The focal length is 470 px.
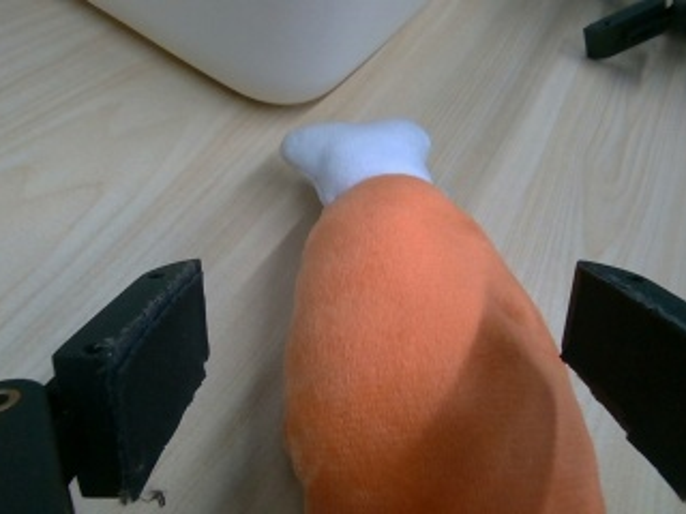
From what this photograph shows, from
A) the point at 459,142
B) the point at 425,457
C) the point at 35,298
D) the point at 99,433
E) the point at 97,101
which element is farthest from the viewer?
the point at 459,142

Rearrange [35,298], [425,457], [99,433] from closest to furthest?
[99,433], [425,457], [35,298]

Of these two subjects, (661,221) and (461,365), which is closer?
(461,365)

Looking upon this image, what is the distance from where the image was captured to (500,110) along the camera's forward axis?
0.236m

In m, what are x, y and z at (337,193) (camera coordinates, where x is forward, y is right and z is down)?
(0.146, -0.002, -0.020)

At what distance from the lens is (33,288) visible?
5.30 inches

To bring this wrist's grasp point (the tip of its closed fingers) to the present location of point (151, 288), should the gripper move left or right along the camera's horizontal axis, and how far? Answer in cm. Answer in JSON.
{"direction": "left", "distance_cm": 4.3}

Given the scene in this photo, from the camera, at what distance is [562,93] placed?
25.9 centimetres

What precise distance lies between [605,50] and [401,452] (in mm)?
281

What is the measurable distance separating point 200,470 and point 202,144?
114 millimetres

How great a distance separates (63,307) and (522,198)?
181 millimetres

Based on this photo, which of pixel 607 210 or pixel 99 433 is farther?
pixel 607 210

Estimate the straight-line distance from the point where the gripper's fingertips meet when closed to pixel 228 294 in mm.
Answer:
59

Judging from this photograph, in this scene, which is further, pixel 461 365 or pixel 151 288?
pixel 461 365

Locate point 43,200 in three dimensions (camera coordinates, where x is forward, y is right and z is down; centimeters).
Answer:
(14.9, -9.6, -1.8)

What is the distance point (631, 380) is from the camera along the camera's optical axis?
78 mm

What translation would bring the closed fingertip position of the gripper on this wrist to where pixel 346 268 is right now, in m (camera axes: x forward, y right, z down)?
(0.003, -0.009, -0.005)

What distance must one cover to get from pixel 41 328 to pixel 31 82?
0.323ft

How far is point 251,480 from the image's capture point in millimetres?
124

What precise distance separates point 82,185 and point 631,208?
0.237m

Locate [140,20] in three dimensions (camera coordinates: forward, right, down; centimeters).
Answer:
(18.0, -7.9, -9.2)

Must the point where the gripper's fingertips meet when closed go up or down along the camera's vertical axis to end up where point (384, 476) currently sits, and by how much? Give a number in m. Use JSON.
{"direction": "down", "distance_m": 0.039}

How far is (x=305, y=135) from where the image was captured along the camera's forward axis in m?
0.159

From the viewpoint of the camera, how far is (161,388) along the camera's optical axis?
7.5 cm

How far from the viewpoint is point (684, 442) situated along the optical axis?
0.219ft

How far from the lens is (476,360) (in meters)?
0.105

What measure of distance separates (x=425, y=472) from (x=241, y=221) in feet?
0.337
